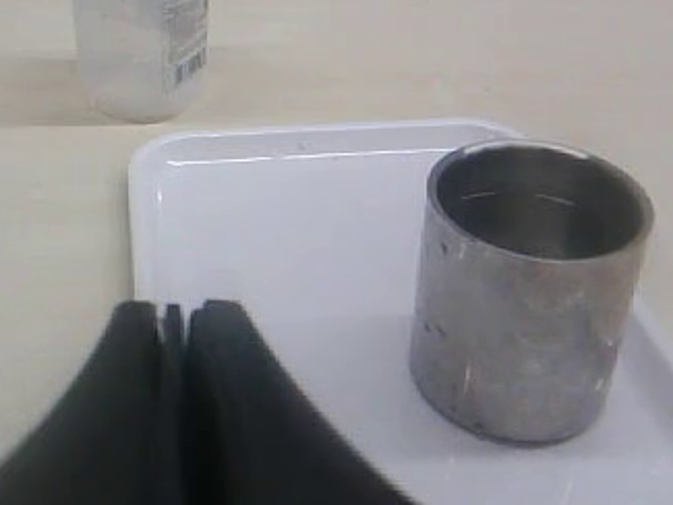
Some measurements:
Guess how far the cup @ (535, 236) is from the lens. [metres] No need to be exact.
0.37 m
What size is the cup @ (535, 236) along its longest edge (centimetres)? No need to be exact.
10 cm
